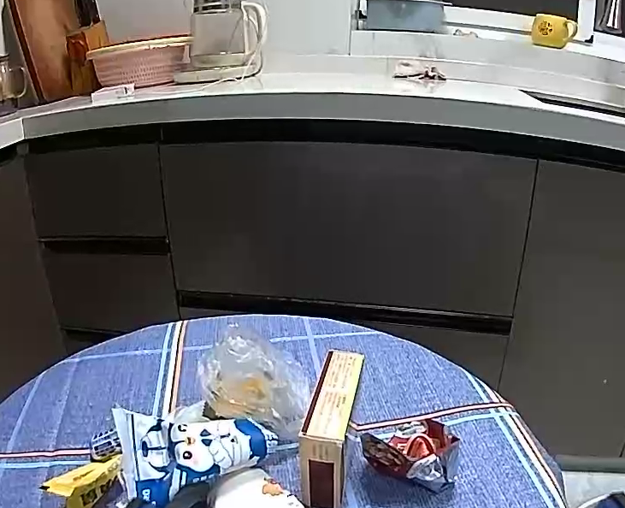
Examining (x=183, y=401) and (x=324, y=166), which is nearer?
(x=183, y=401)

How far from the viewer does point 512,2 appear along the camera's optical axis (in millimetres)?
1324

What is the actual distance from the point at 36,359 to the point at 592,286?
1198 mm

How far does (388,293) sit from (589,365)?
43.7 cm

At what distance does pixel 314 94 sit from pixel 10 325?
0.79 metres

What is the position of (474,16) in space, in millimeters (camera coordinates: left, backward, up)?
(-433, -1360, 703)

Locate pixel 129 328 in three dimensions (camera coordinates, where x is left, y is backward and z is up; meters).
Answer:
(0.421, -1.144, -0.156)

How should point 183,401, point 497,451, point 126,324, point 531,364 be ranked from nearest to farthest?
point 497,451, point 183,401, point 531,364, point 126,324

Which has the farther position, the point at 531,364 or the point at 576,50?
the point at 576,50

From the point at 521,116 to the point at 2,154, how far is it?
1005mm

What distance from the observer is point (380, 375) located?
0.51 meters

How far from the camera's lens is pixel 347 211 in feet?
3.04

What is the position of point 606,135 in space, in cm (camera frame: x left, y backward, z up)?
(-47.6, -76.4, 21.7)

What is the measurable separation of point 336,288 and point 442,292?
0.652 ft

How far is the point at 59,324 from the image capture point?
118.1 cm

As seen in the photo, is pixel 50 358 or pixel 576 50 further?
pixel 576 50

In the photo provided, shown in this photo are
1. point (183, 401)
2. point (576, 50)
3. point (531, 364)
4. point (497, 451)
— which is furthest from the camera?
point (576, 50)

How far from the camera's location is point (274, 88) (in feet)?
2.97

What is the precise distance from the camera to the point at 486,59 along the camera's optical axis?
4.290 feet

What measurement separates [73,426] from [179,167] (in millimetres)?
608

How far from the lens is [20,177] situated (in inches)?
40.40

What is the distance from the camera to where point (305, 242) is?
96.8 cm

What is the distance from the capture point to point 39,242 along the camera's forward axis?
1103mm
